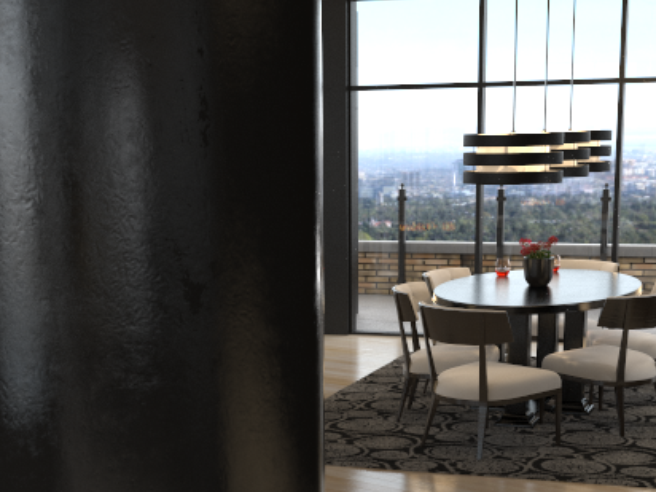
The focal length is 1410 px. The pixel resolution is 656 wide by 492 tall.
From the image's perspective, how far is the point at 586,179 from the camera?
1141 centimetres

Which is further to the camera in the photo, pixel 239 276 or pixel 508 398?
pixel 508 398

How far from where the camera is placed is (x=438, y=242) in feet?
38.9

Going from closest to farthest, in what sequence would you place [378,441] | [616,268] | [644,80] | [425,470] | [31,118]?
1. [31,118]
2. [425,470]
3. [378,441]
4. [616,268]
5. [644,80]

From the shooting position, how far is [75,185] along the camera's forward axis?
2.53 m

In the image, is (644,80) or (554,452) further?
(644,80)

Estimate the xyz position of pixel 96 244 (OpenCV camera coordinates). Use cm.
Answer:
(-42, 0, 254)

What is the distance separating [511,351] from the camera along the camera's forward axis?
322 inches

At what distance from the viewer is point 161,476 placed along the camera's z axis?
2593mm

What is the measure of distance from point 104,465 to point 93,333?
0.25 m

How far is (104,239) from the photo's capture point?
100 inches

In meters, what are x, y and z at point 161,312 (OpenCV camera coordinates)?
(-0.30, 0.12, 2.57)

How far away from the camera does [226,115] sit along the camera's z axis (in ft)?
8.51

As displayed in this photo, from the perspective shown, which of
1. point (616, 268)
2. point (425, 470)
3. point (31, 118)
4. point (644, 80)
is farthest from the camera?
point (644, 80)

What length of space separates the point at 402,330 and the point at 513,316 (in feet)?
2.12

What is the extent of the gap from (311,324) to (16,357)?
58cm

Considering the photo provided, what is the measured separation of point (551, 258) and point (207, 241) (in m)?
6.28

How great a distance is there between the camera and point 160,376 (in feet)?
8.46

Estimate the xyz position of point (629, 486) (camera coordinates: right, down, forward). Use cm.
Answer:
(148, 117, 684)

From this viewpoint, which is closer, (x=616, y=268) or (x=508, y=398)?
(x=508, y=398)

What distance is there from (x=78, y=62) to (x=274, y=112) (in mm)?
369

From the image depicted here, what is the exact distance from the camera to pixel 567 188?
11.5m

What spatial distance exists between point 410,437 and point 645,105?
14.4 feet
